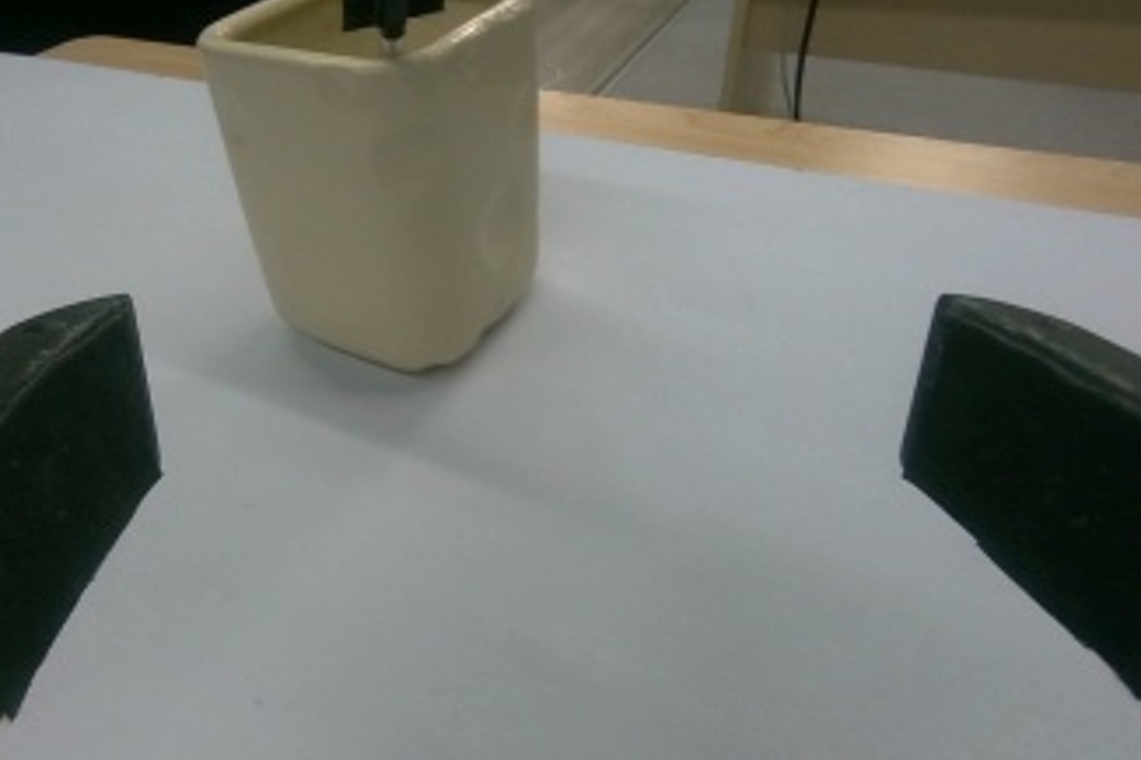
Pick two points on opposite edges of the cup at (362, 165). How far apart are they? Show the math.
Real size ~ 9.6 cm
Endpoints: (243, 200), (535, 115)
Size in the image = sqrt((535 - 243)**2 + (200 - 115)**2) = 304 px
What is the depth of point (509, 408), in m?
0.246
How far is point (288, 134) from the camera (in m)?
0.214
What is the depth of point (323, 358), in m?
0.271
